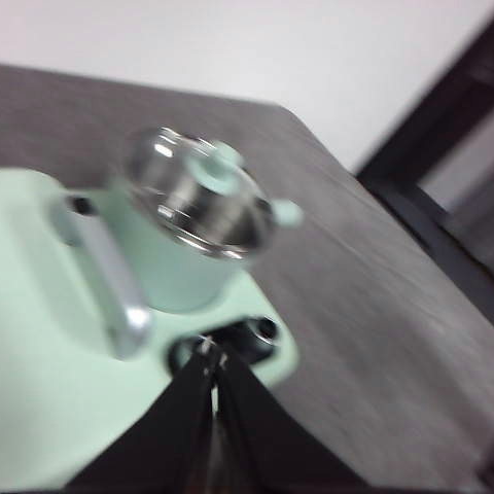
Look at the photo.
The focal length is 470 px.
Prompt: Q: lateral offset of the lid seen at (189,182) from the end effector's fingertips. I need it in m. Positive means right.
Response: -0.023

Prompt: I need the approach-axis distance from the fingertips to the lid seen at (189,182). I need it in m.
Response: 0.298

